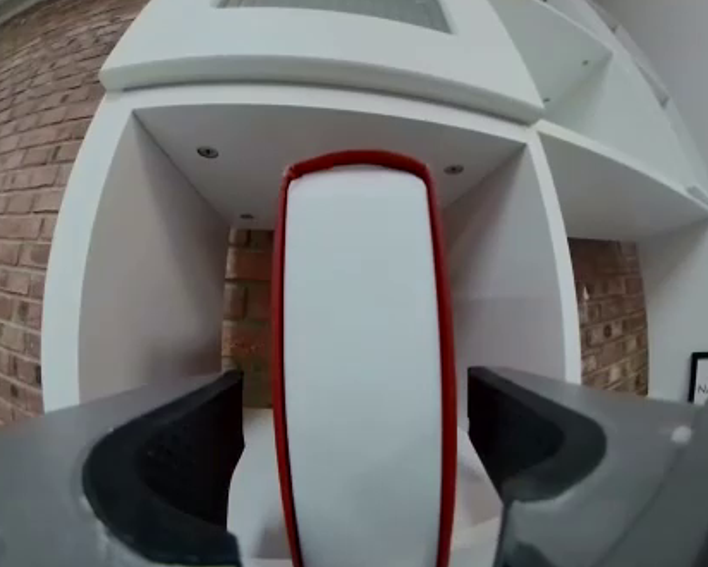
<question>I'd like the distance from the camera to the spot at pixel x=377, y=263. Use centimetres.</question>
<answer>6.8 centimetres.</answer>
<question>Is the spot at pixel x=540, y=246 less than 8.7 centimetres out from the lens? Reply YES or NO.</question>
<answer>NO.</answer>
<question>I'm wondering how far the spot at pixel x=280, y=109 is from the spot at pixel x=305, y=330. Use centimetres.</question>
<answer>roughly 12.5 centimetres</answer>
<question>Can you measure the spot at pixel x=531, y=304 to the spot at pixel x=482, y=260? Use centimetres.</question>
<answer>About 6.4 centimetres, straight-line.</answer>
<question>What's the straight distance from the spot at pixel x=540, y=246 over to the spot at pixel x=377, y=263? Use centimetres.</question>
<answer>approx 13.5 centimetres</answer>
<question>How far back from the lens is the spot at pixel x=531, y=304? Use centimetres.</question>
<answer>15.2 centimetres.</answer>
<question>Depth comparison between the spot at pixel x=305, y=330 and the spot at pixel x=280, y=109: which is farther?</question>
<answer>The spot at pixel x=280, y=109 is the farther one.</answer>
